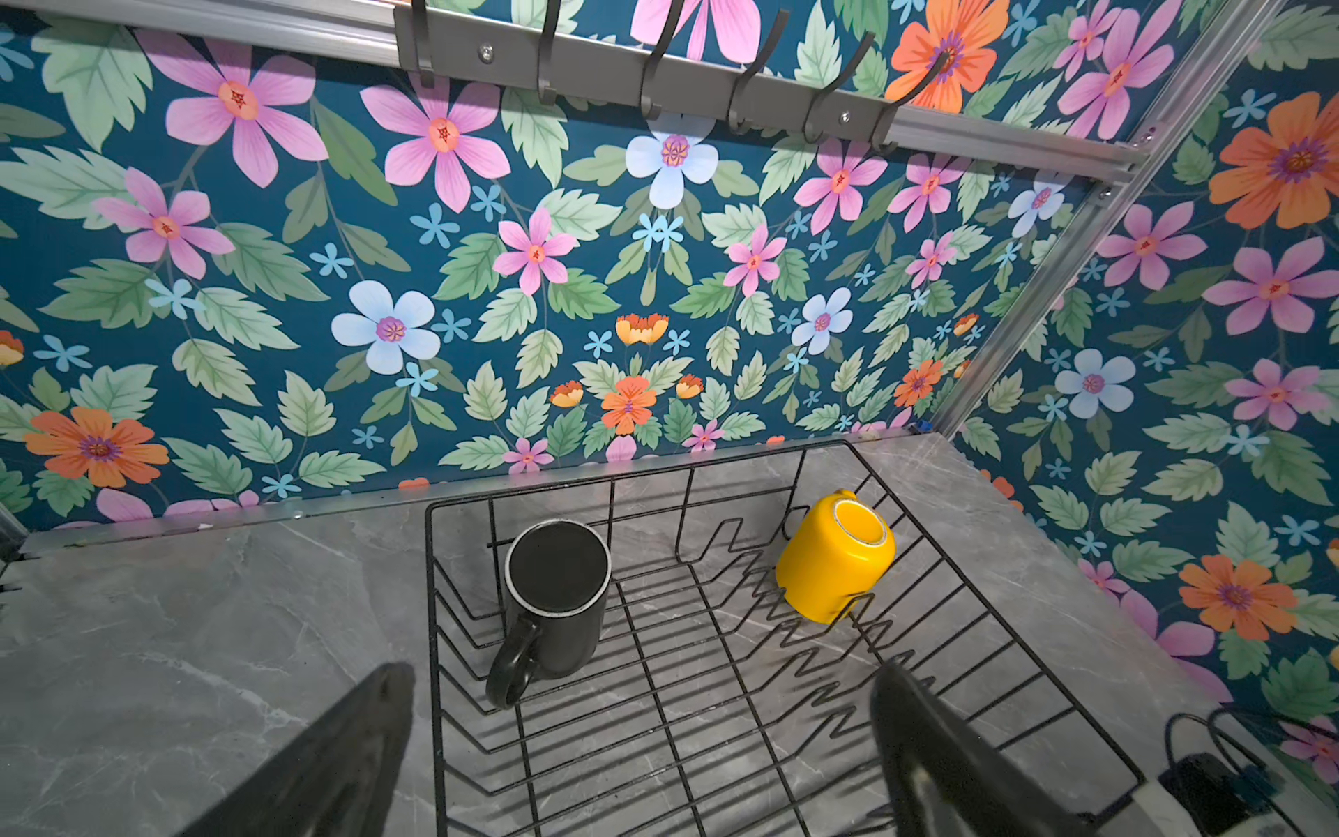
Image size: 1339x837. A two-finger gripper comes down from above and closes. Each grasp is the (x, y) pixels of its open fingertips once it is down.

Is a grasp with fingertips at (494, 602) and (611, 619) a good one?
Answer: Yes

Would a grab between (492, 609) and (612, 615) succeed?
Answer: Yes

